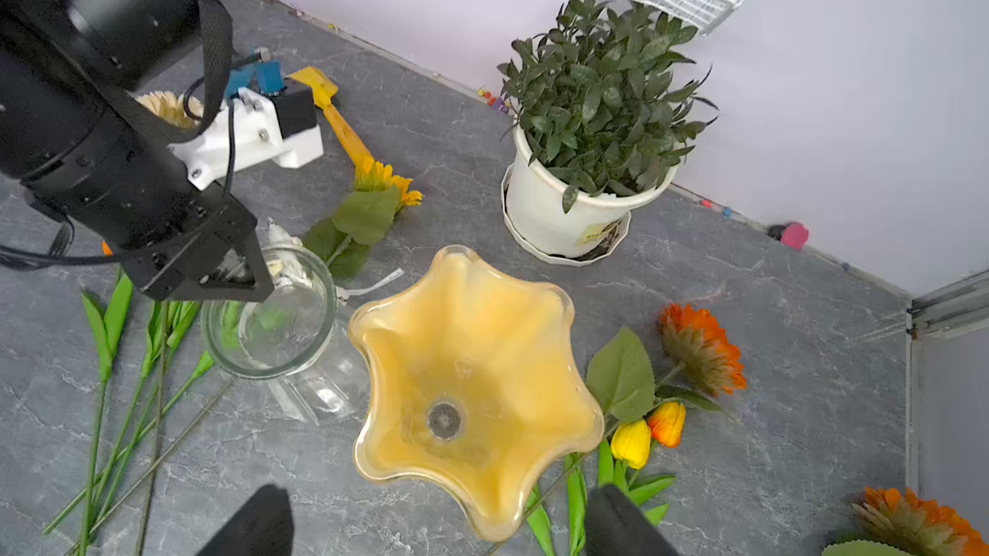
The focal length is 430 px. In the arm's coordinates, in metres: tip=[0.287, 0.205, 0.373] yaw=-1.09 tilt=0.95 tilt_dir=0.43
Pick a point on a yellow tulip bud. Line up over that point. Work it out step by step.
Yellow tulip bud: at (631, 439)
Where the gripper would land: (404, 512)
Offset right in the image ≈ 0.221 m
Offset up in the image ≈ 0.062 m
Image right, in the arm's axes = (cos(yaw), sin(yaw)) = (cos(-1.09), sin(-1.09)) = (0.462, -0.887)
Image up, in the arm's axes = (-sin(yaw), cos(yaw)) = (0.887, 0.462)
Move = offset right × image right + offset up × image up = 0.221 × (0.462, -0.887) + 0.062 × (0.887, 0.462) = (0.157, -0.167) m
New position = tip + move = (0.287, 0.205) + (0.157, -0.167) = (0.444, 0.038) m
Length of the move = √(0.157² + (-0.167)²) = 0.229 m
Lined up already (within 0.02 m)? 0.229 ≥ 0.02, so no
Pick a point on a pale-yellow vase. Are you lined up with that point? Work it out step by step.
Pale-yellow vase: at (463, 334)
Where the gripper would land: (404, 512)
Offset right in the image ≈ 0.034 m
Offset up in the image ≈ 0.105 m
Image right, in the arm's axes = (cos(yaw), sin(yaw)) = (cos(-1.09), sin(-1.09)) = (0.462, -0.887)
Image up, in the arm's axes = (-sin(yaw), cos(yaw)) = (0.887, 0.462)
Move = offset right × image right + offset up × image up = 0.034 × (0.462, -0.887) + 0.105 × (0.887, 0.462) = (0.109, 0.018) m
New position = tip + move = (0.287, 0.205) + (0.109, 0.018) = (0.396, 0.223) m
Length of the move = √(0.109² + 0.018²) = 0.110 m
Lined up (within 0.02 m)? 0.110 ≥ 0.02, so no
